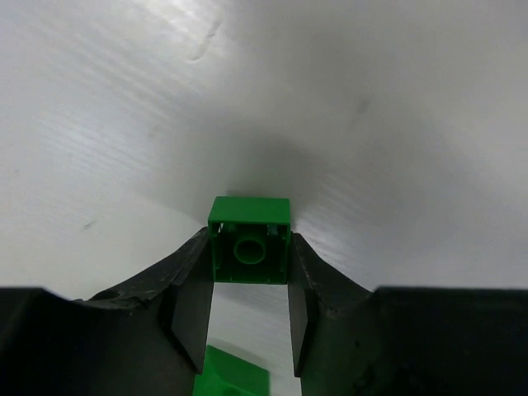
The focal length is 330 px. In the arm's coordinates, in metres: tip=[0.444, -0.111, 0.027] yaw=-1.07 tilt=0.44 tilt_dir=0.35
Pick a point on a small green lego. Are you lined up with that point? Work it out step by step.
Small green lego: at (249, 216)
Where the gripper would land: (250, 237)
Gap right in the picture ≈ 0.000 m
Gap up in the picture ≈ 0.018 m
Picture right, in the arm's axes = (cos(yaw), sin(yaw)) = (cos(-1.07), sin(-1.07)) = (0.480, -0.877)
Picture up, in the arm's axes = (-sin(yaw), cos(yaw)) = (0.877, 0.480)
Move = gap right × picture right + gap up × picture up = 0.000 × (0.480, -0.877) + 0.018 × (0.877, 0.480) = (0.016, 0.009) m
Target = tip + move = (0.444, -0.111) + (0.016, 0.009) = (0.460, -0.102) m
Length of the move = √(0.016² + 0.009²) = 0.018 m
Lined up (within 0.02 m)? 0.018 < 0.02, so yes
